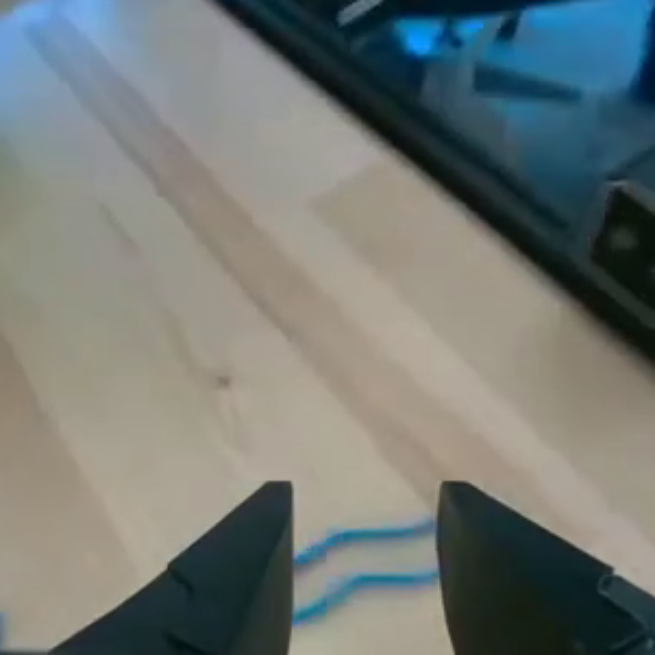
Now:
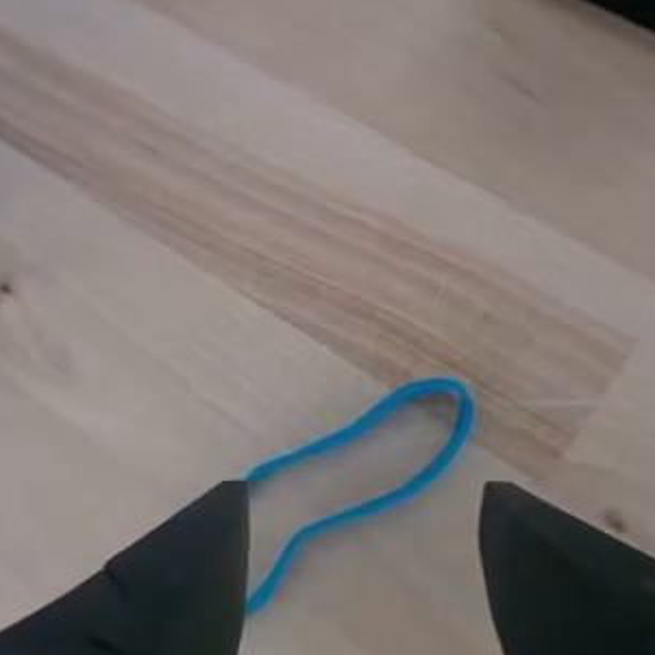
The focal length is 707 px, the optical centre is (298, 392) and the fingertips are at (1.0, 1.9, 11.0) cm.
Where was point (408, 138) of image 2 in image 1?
[487, 376]
